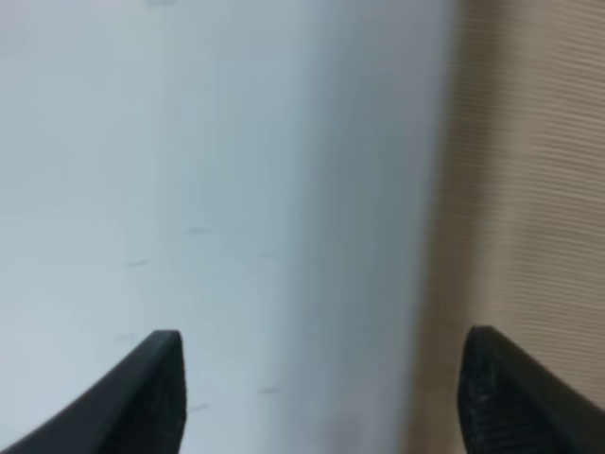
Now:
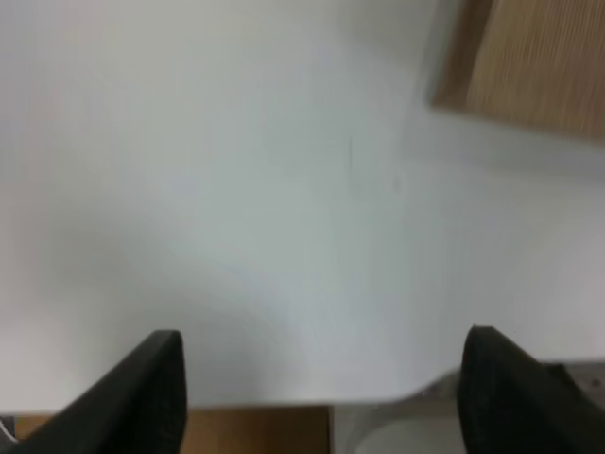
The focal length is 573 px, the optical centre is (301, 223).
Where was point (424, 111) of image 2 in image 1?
out of view
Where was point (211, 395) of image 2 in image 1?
out of view
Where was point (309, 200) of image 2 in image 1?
out of view
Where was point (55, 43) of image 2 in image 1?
out of view
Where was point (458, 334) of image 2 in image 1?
out of view
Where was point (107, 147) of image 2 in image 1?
out of view
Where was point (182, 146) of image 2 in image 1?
out of view
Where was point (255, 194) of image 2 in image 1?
out of view
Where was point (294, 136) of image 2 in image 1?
out of view
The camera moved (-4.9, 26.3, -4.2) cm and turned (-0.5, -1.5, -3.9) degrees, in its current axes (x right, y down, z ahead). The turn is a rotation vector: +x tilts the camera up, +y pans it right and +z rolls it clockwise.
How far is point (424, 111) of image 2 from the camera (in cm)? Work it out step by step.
Same point in image 1: out of view, so can't triangulate
Depth ≈ 35.8 cm
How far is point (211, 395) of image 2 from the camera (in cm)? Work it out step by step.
Same point in image 1: out of view, so can't triangulate
Depth ≈ 38.7 cm
